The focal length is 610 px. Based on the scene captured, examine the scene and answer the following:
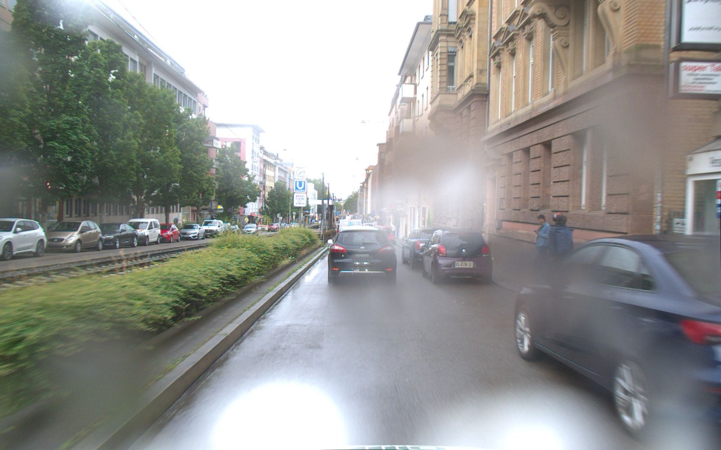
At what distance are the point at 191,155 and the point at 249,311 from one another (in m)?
46.1

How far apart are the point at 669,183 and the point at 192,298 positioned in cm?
1001

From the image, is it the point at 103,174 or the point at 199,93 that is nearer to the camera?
the point at 103,174

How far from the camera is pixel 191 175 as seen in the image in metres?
53.8

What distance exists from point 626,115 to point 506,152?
9.81 metres

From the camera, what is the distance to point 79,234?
30.6 m

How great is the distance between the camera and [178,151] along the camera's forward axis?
4804 centimetres

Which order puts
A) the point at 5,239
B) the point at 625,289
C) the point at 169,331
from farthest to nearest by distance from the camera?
the point at 5,239
the point at 169,331
the point at 625,289

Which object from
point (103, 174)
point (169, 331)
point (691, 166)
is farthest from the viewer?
point (103, 174)

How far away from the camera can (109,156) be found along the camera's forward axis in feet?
131

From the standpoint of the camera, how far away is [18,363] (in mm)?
4239

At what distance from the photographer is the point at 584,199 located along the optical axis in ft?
53.4

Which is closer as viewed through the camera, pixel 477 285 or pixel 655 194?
pixel 655 194

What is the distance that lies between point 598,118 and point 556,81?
3.33m

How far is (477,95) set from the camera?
28.7 meters

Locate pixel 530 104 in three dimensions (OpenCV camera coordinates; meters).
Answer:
(5.58, -3.81, 20.66)

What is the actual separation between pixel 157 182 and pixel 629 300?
45.5 meters

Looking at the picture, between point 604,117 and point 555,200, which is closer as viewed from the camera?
point 604,117

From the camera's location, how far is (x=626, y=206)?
42.5 ft

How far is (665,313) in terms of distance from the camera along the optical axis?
4244mm

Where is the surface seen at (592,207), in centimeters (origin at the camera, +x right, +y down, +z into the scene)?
(559, -32, 1501)

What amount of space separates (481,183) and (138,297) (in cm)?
2428

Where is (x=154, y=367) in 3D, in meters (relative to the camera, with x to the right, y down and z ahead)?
(-2.04, 1.34, 5.82)
